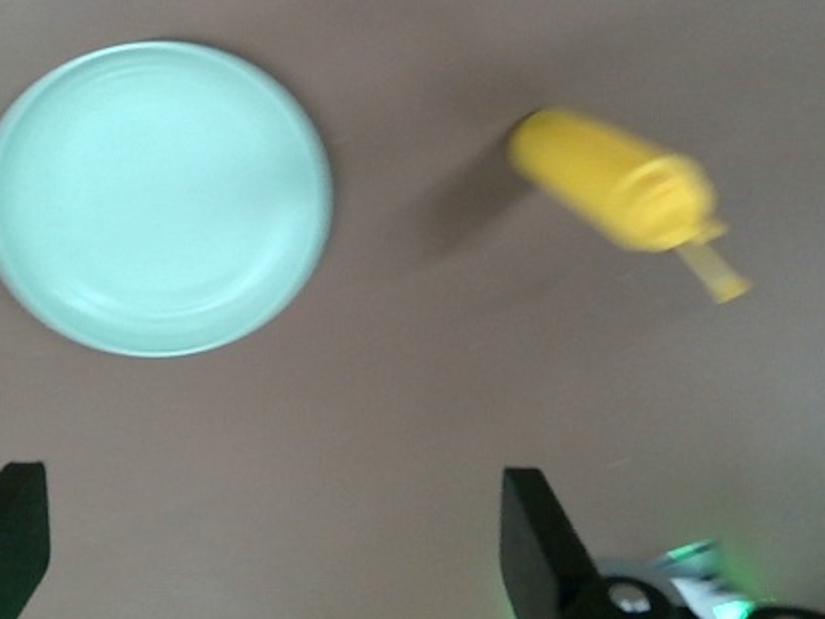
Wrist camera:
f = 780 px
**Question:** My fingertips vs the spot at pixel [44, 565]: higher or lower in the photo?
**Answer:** Higher.

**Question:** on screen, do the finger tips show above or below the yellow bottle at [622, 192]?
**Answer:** Below.

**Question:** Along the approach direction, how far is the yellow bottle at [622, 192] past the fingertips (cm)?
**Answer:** 23.2 cm.

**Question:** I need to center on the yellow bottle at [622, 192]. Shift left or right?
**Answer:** Right.

